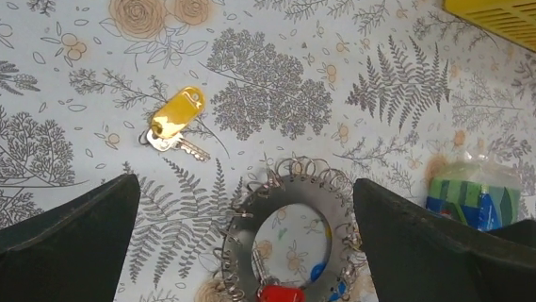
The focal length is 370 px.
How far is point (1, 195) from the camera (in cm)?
23.5
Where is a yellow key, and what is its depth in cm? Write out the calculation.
Location: (186, 103)
Edges: (155, 133), (201, 92)
Size in pixels = √((201 − 155)² + (133 − 92)²) = 62 px
True size ≈ 4.8 cm
Distance from the camera = focal length × true size / size in pixels = 370 × 4.8 / 62 = 28.6 cm
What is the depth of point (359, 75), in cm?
36.2
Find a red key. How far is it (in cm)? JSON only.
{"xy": [277, 299], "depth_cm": 33.0}
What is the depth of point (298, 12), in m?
0.324
